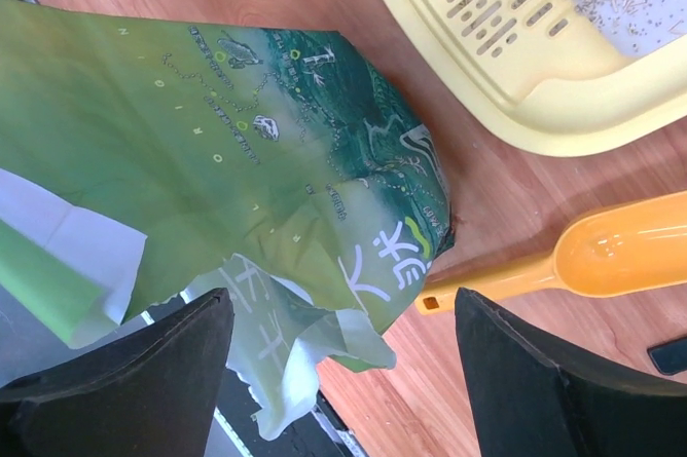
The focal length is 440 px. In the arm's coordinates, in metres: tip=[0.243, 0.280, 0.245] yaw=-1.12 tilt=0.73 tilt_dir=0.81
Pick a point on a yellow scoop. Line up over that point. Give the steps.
Yellow scoop: at (666, 240)
Where the gripper would land: (366, 261)
Offset right in the image: about 0.161 m
Offset up in the image: about -0.007 m (as if seen from straight overhead; perspective puts the point's pixel above the landing spot)
Image right, in the arm's axes = (cos(yaw), sin(yaw)) = (cos(-1.12), sin(-1.12)) = (0.436, -0.900)
Image up, in the arm's axes = (-sin(yaw), cos(yaw)) = (0.900, 0.436)
Move = offset right * image right + offset up * image up = 0.161 * (0.436, -0.900) + (-0.007) * (0.900, 0.436) = (0.064, -0.148) m
New position = tip + move = (0.243, 0.280) + (0.064, -0.148) = (0.307, 0.132) m
Length of the move = sqrt(0.064^2 + (-0.148)^2) = 0.161 m
Lined up before the move (within 0.02 m)? 0.161 >= 0.02, so no
